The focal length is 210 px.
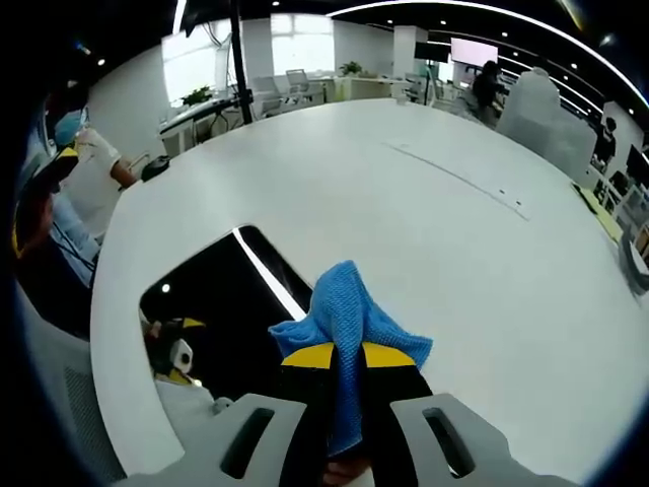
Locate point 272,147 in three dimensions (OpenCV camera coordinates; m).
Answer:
(-0.127, -0.203, 0.380)

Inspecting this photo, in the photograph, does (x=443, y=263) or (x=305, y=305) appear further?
(x=443, y=263)

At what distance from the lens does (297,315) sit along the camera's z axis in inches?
5.73

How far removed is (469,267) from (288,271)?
0.161 metres

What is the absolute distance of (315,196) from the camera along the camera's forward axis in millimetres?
250

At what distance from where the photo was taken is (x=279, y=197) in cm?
25.3

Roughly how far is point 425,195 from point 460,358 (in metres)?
0.195

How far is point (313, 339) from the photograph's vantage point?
11.6cm

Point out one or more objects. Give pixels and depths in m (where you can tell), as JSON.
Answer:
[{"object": "blue cleaning cloth", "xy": [350, 320], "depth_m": 0.114}, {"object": "mask", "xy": [68, 127]}, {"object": "white table", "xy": [426, 203], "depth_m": 0.235}, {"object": "flat rectangular mirror", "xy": [218, 304]}]

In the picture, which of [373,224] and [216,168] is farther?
[216,168]

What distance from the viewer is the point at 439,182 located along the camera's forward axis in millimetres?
270

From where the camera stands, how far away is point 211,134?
8.090 ft

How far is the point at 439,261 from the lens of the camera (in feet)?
0.581

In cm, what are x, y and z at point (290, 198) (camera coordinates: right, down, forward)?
(-5.5, -6.1, 24.9)

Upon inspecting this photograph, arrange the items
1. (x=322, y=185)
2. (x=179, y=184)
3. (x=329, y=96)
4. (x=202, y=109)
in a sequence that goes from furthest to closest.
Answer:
(x=329, y=96) → (x=202, y=109) → (x=179, y=184) → (x=322, y=185)

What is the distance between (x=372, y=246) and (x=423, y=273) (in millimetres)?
52

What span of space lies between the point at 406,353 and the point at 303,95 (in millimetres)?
4116

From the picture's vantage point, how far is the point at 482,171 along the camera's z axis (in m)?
0.304
